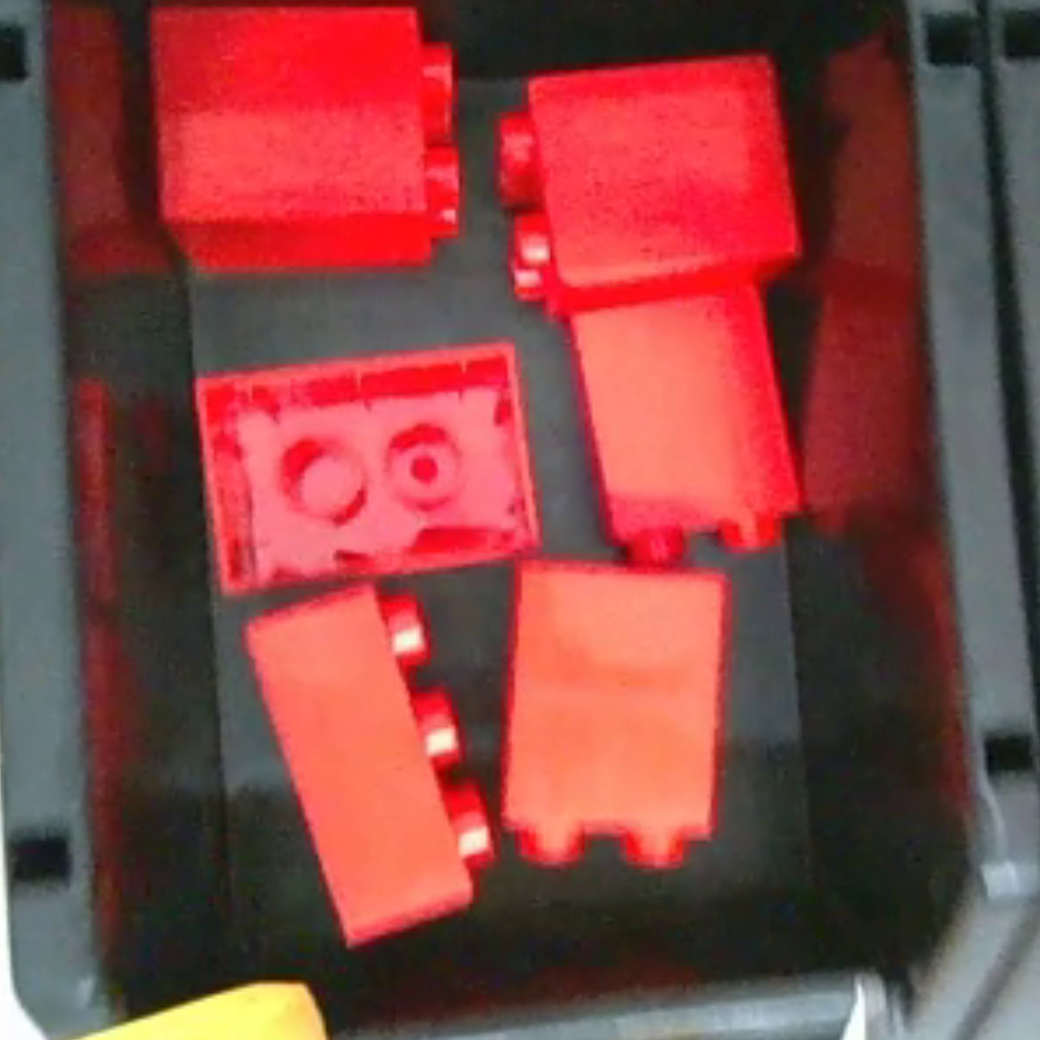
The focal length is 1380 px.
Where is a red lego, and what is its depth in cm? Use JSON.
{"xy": [306, 134], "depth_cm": 19.9}
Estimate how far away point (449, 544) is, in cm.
20.9
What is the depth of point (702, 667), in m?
0.205
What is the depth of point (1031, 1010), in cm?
19.6
